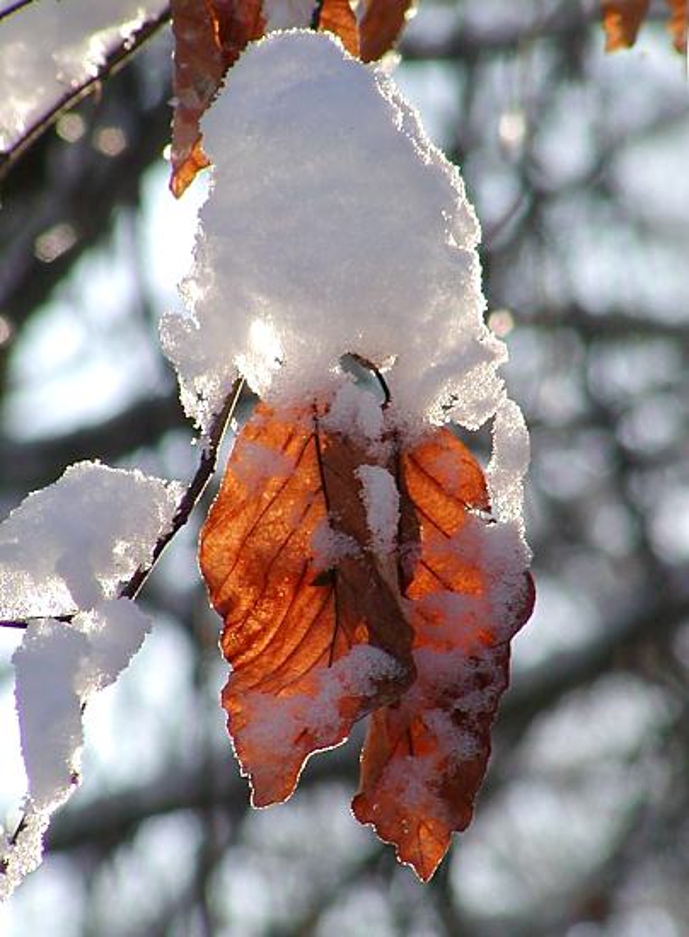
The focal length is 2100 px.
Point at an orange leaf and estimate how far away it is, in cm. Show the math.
Pixel: (445, 661)
Opposite edges: (418, 873), (469, 454)
Size in the image = sqrt((469 - 418)**2 + (873 - 454)**2) = 422 px
Real size ~ 7.2 cm
Depth = focal length * real size / size in the image = 2100 * 7.2 / 422 = 35.8 cm
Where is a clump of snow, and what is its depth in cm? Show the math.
Pixel: (333, 246)
Opposite edges: (261, 41), (408, 426)
Size in the image = sqrt((408 - 261)**2 + (426 - 41)**2) = 412 px
Real size ~ 7.1 cm
Depth = focal length * real size / size in the image = 2100 * 7.1 / 412 = 36.2 cm
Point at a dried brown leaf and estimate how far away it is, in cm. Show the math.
Pixel: (299, 597)
Opposite edges: (289, 794), (292, 409)
Size in the image = sqrt((292 - 289)**2 + (794 - 409)**2) = 385 px
Real size ~ 6.5 cm
Depth = focal length * real size / size in the image = 2100 * 6.5 / 385 = 35.5 cm
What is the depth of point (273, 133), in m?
0.366
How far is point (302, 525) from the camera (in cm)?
35.4
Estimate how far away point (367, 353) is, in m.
0.362
